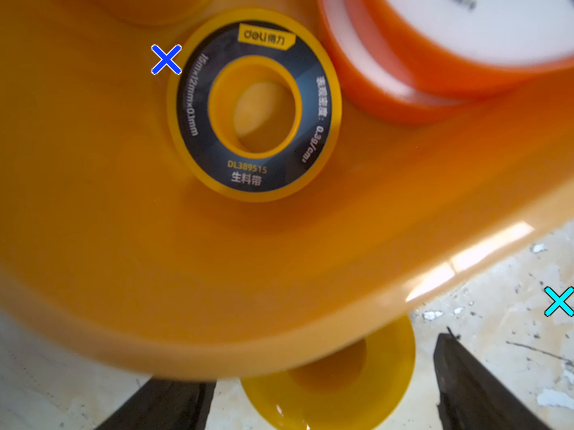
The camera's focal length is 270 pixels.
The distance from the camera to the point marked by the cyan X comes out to 9.8 centimeters.
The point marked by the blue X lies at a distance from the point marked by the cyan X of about 17.3 centimeters.
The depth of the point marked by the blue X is 9.9 centimeters.
